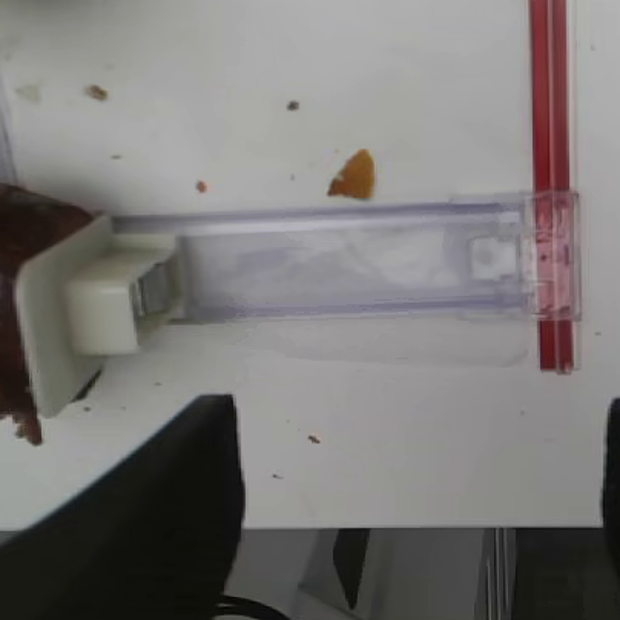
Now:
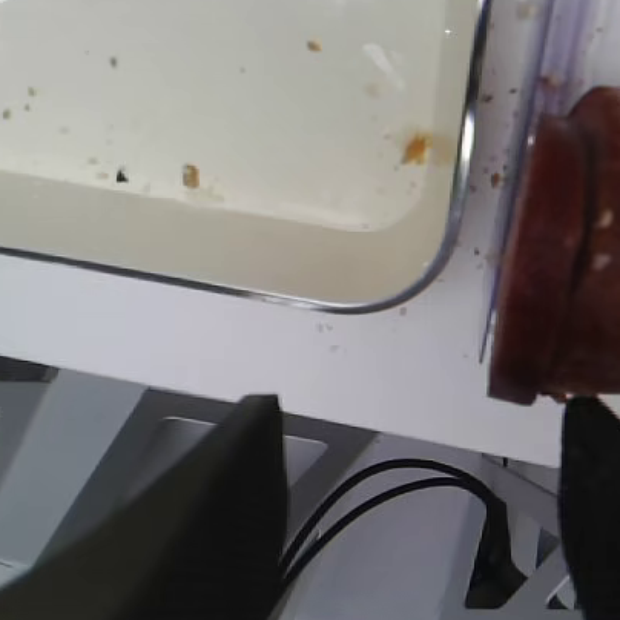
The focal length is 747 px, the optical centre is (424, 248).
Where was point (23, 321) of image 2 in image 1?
out of view
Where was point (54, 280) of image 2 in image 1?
out of view
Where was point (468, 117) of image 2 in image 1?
out of view
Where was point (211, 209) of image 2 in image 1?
out of view
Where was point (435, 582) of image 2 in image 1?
out of view
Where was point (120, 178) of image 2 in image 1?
out of view
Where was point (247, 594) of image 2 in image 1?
on the gripper
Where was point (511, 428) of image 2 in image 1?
hidden
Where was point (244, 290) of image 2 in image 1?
out of view
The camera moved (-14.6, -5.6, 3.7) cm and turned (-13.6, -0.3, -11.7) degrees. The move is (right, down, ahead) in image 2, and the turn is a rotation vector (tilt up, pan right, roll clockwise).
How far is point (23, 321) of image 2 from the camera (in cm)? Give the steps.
In image 1: out of view, so can't triangulate
Depth ≈ 23.8 cm
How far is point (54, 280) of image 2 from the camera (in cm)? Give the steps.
In image 1: out of view, so can't triangulate
Depth ≈ 22.7 cm
